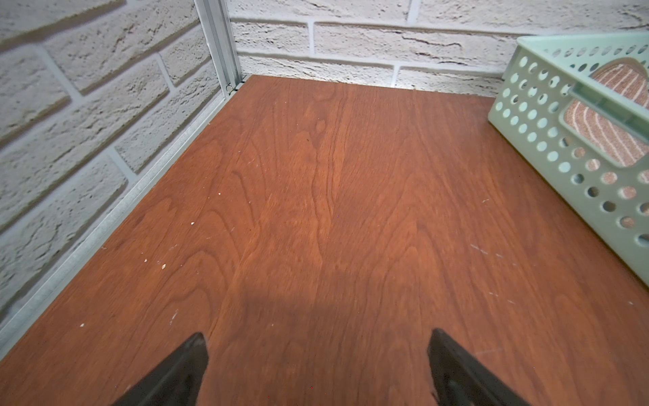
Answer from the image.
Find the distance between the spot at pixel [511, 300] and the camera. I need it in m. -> 0.162
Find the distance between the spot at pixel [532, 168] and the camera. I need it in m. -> 0.241
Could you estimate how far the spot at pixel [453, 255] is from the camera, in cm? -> 18.4
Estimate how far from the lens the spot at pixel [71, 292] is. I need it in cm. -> 17.3
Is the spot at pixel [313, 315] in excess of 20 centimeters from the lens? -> No
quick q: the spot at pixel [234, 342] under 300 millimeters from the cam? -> Yes
